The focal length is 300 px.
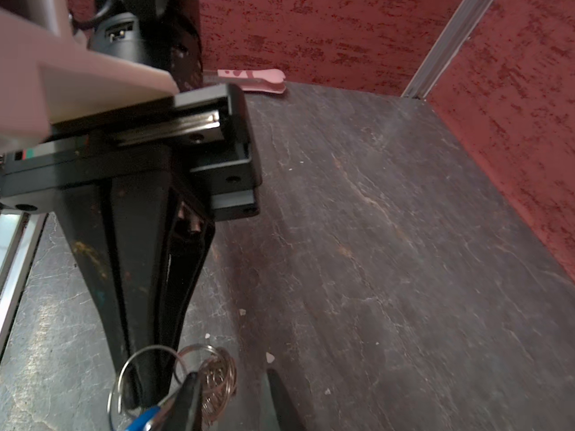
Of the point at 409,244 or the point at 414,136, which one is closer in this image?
the point at 409,244

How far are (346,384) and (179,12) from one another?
0.311 metres

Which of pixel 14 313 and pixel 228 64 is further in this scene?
pixel 228 64

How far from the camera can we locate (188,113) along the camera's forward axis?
10.5 cm

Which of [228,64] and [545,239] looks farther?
[228,64]

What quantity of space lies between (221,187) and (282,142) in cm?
38.5

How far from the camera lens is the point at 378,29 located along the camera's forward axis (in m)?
0.690

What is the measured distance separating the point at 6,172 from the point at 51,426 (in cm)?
20.5

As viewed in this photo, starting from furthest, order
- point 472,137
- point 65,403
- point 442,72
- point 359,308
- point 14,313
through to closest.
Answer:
1. point 442,72
2. point 472,137
3. point 359,308
4. point 14,313
5. point 65,403

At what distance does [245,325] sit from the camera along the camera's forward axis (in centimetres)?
29.9

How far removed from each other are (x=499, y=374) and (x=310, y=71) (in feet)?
1.980

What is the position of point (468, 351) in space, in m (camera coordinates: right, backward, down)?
(0.192, -0.378, 0.141)

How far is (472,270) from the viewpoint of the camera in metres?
0.466

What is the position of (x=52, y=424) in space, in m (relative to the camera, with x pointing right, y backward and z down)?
(-0.179, -0.194, 0.149)

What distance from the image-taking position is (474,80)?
2.310ft

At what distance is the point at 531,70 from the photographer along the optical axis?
61.3 centimetres

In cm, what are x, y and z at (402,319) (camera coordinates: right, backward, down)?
(12.4, -37.3, 11.0)

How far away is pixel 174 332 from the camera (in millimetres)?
118

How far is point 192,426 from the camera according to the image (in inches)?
3.06

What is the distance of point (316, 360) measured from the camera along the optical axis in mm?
306

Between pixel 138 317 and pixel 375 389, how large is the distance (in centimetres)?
28.0

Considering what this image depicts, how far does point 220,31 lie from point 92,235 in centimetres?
61.3

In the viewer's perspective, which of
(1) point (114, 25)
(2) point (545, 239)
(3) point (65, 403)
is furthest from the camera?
(2) point (545, 239)
